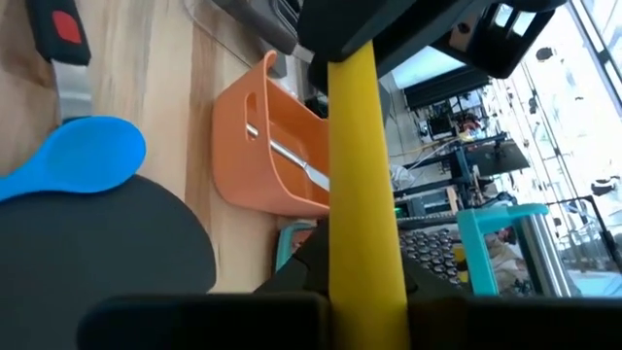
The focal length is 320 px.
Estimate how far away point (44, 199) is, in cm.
16.9
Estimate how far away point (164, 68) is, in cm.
28.3
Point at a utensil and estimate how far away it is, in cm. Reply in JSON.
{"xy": [61, 44], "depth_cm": 18.6}
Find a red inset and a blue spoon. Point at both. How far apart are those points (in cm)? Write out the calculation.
Red inset: pixel (65, 24), depth: about 19.0 cm
Blue spoon: pixel (89, 156), depth: about 18.5 cm
Offset in the image plane: about 8.2 cm
Depth offset = 19.0 - 18.5 = 0.5 cm
Distance = sqrt(offset in the image plane^2 + depth offset^2) = sqrt(8.2^2 + 0.5^2) = 8.2 cm
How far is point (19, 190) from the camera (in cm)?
15.6
